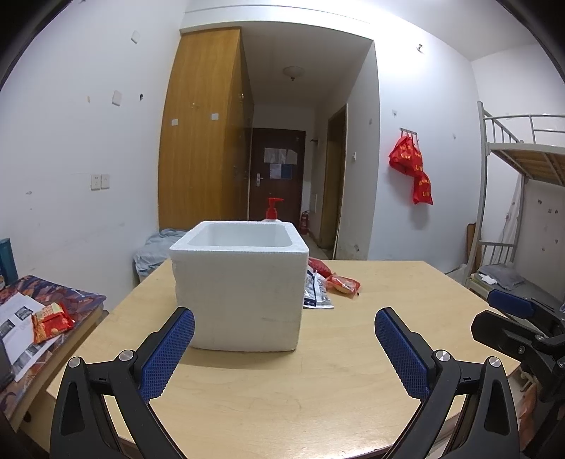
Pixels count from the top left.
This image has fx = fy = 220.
Is the white foam box seen at x=240, y=286 more in the foreground than the blue-and-white packet seen at x=317, y=293?
=> yes
Say whether pixel x=338, y=106 is located less than 1800 millimeters from the camera that shot this.
=> no
Tell me if pixel x=420, y=204 is nearer to the camera than 3400 millimeters.
=> yes
Depth to pixel x=439, y=255, please. Use millimetres. No need to be exact.
=> 1886
Work out how far pixel x=385, y=405 is from the camera's viewpoint. Use millimetres. No need to be exact.
=> 195
Which would the camera see as farther away: pixel x=153, y=190 or pixel x=374, y=270?
=> pixel x=153, y=190
I need the actual distance from pixel x=153, y=190 to the white foam box seen at x=240, y=286, not the on-screen one. Use millimetres. No need to be exact.
=> 1716
What is the distance between the camera and pixel x=197, y=230? Use millimetres. No need to be exact.
=> 335
